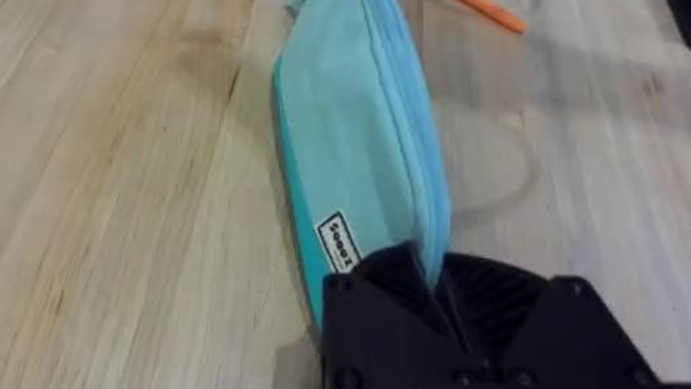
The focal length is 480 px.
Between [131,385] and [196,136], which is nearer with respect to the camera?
[131,385]

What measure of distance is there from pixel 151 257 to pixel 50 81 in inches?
5.71

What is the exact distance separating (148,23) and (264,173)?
153 mm

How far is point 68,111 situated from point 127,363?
0.542 ft

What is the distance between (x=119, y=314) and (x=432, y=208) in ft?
0.543

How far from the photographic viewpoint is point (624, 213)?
33.7 centimetres

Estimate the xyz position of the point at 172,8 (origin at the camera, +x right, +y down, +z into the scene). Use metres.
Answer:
(-0.130, -0.139, 0.360)

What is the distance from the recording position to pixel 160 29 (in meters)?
0.346

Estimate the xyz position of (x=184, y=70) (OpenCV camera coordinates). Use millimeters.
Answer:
(-111, -85, 330)

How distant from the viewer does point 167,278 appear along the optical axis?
25.1 centimetres

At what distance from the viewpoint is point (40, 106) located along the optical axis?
0.961 ft

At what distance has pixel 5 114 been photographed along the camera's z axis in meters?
0.285

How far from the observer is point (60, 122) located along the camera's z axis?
11.39 inches

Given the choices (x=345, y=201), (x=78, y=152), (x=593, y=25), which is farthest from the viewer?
(x=593, y=25)

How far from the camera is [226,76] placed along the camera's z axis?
33.5cm

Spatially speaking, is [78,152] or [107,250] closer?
[107,250]

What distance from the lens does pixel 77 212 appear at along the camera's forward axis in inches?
10.27

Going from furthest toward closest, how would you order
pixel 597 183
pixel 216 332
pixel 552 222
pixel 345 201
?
1. pixel 597 183
2. pixel 552 222
3. pixel 216 332
4. pixel 345 201

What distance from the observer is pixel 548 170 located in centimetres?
34.5

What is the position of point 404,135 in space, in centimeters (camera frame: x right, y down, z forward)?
(2.4, -2.4, 20.3)

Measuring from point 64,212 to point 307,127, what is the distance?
0.146 m

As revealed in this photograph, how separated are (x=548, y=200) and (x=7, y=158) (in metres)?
0.339

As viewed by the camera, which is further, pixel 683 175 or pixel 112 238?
pixel 683 175
